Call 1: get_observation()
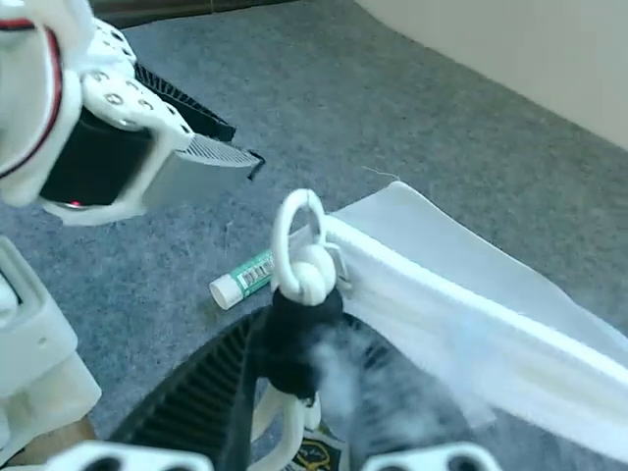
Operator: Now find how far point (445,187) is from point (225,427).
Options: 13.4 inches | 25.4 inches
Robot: 13.4 inches
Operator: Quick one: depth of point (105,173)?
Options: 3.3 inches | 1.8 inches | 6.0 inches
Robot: 6.0 inches
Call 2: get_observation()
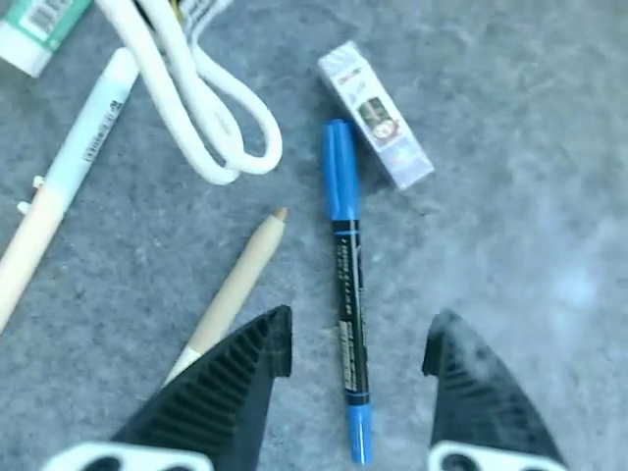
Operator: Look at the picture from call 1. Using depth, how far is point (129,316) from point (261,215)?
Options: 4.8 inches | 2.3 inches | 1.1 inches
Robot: 4.8 inches
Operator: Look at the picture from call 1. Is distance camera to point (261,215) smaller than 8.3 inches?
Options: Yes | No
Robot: No
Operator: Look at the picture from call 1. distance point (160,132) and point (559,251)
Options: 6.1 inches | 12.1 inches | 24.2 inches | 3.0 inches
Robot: 12.1 inches
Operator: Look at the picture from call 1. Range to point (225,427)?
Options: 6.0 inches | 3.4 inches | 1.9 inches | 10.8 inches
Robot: 3.4 inches
